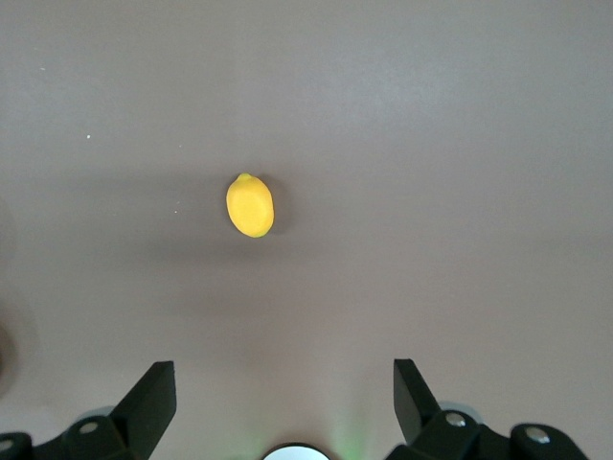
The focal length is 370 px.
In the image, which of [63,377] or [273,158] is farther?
[63,377]

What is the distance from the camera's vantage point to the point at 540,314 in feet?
1.945

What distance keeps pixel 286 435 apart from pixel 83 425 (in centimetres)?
64.2

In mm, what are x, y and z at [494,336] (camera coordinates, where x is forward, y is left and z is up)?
(604, -305, -173)

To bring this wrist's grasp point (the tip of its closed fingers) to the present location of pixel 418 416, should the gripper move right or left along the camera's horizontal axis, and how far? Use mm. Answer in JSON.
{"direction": "right", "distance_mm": 45}

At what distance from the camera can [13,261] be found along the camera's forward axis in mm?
575

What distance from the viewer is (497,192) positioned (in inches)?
21.25

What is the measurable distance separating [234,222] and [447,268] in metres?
0.331

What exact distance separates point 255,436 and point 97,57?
654 mm

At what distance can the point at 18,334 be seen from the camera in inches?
24.04

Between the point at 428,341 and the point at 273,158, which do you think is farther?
the point at 428,341

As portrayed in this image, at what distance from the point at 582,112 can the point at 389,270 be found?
1.138 feet

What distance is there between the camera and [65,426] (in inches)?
26.08

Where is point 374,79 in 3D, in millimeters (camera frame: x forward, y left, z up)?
(499, -90, 206)

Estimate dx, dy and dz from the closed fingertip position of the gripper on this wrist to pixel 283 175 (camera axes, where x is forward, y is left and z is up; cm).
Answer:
(37.3, 2.6, 14.0)

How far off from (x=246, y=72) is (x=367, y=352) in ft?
1.531

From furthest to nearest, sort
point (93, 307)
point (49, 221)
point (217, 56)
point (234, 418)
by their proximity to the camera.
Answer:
point (234, 418) → point (93, 307) → point (49, 221) → point (217, 56)

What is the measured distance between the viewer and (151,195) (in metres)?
0.546

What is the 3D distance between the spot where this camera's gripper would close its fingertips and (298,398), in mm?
527

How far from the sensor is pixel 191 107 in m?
0.512

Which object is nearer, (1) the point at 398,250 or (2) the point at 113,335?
(1) the point at 398,250

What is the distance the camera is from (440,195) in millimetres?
542

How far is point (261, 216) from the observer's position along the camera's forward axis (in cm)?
50.0

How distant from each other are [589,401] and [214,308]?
662 mm

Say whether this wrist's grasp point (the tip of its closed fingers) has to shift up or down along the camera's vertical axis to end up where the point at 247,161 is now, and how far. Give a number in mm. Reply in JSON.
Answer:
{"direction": "up", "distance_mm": 160}

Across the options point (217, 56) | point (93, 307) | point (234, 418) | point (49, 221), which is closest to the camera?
point (217, 56)

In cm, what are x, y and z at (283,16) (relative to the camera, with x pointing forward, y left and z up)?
(48.0, 3.4, 28.0)
